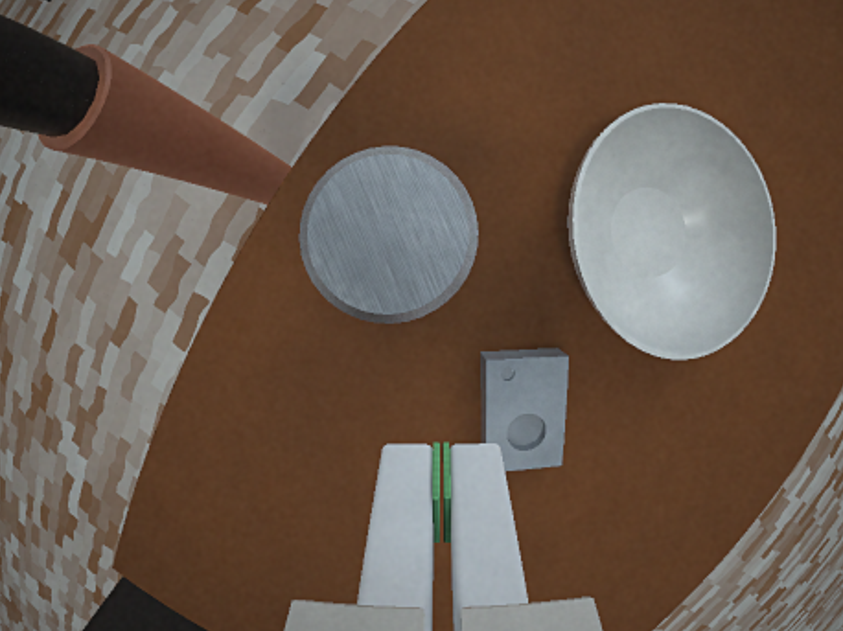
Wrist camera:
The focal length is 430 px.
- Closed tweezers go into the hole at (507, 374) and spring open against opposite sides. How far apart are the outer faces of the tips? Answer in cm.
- 0.9 centimetres
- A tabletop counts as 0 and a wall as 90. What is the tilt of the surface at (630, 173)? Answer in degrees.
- 30°
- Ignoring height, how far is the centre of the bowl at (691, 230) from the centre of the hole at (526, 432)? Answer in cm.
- 16.4 centimetres
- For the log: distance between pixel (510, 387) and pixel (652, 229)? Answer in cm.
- 15.2 centimetres
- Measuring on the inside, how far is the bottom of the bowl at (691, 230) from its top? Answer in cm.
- 5.0 centimetres
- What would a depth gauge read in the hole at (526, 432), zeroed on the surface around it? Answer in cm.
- 0.8 centimetres
